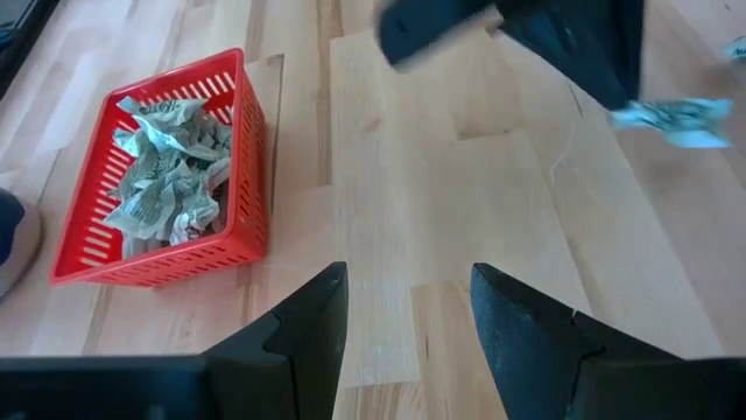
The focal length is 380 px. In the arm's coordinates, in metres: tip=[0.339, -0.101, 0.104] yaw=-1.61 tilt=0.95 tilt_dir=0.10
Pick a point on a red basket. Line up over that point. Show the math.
Red basket: at (211, 250)
Where the gripper would land: (435, 357)
Error right in the picture ≈ -0.111 m
Error up in the picture ≈ 0.051 m
Picture right, in the arm's axes = (cos(yaw), sin(yaw)) = (cos(-1.61), sin(-1.61)) = (-0.039, -0.999)
Picture up, in the arm's axes = (-sin(yaw), cos(yaw)) = (0.999, -0.039)
Move = error right * picture right + error up * picture up = -0.111 * (-0.039, -0.999) + 0.051 * (0.999, -0.039) = (0.055, 0.109) m
Goal = tip + move = (0.339, -0.101) + (0.055, 0.109) = (0.394, 0.008) m
Length of the move = sqrt(0.055^2 + 0.109^2) = 0.122 m
Lined up already (within 0.02 m)? 0.122 >= 0.02, so no
